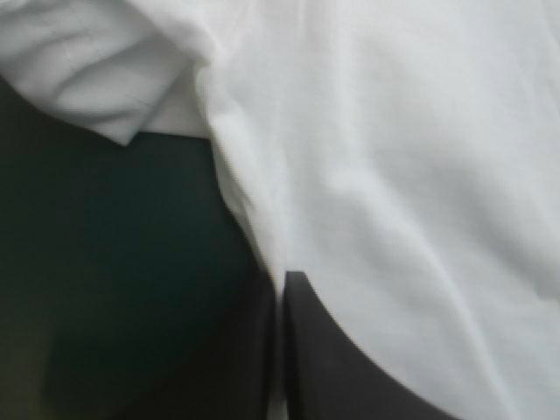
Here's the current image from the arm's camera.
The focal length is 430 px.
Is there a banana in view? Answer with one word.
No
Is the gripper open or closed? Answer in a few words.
It looks closed or nearly closed.
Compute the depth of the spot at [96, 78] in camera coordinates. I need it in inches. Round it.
~5 inches
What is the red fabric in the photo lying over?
The fabric is white, not red, and it lies over a dark surface.
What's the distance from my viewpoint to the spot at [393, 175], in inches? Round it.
~5 inches
